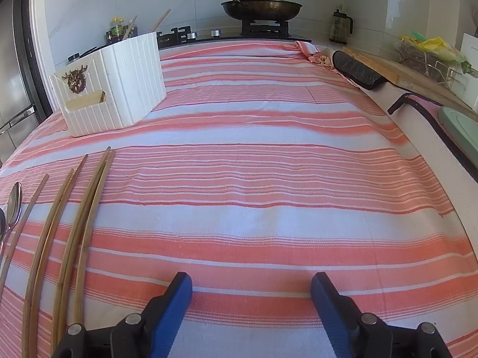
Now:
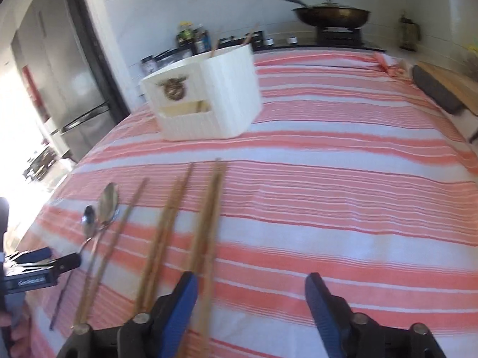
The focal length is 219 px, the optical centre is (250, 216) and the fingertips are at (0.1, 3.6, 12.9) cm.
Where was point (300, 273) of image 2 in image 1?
[168, 257]
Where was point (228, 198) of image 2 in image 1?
[109, 185]
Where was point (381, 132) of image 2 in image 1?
[285, 108]
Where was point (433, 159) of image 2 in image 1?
[343, 129]
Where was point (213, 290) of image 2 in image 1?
[84, 281]
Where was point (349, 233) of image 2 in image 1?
[228, 209]
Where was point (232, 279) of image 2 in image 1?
[101, 268]
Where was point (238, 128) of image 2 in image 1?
[135, 116]
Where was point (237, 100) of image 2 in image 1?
[134, 87]
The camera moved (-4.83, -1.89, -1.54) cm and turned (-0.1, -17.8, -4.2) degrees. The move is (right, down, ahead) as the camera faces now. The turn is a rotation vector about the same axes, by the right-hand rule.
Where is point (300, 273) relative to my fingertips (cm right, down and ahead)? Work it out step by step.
Same point in image 1: (168, 257)
Lens distortion: too large to triangulate
Estimated depth ≈ 15.5 cm
Right of the camera ≈ 3.7 cm
Down from the camera ≈ 4.2 cm
Offset = (right, down, depth) − fingertips = (3.7, 4.2, 15.5) − (0.1, 3.6, 12.9) = (3.6, 0.6, 2.6) cm
Between the fingers? no
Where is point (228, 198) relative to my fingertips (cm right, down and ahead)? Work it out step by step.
Same point in image 1: (109, 185)
Lens distortion: too large to triangulate
Estimated depth ≈ 22.2 cm
Right of the camera = (x − centre x) × depth ÷ focal length = (228 − 250) × 22.2 ÷ 219 = -2.2 cm
Down from the camera = (y − centre y) × depth ÷ focal length = (198 − 216) × 22.2 ÷ 219 = -1.8 cm
Offset = (right, down, depth) − fingertips = (-2.2, -1.8, 22.2) − (0.1, 3.6, 12.9) = (-2.3, -5.4, 9.3) cm
Between the fingers? no
